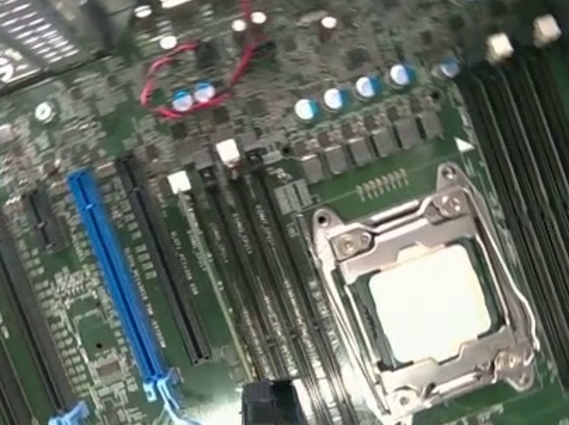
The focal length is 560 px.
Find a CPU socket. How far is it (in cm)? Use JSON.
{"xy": [430, 306], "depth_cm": 22.7}
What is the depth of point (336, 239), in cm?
22.7
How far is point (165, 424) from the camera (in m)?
0.23
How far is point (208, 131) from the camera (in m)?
0.23
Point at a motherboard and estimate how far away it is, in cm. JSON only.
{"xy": [385, 229], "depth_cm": 22.8}
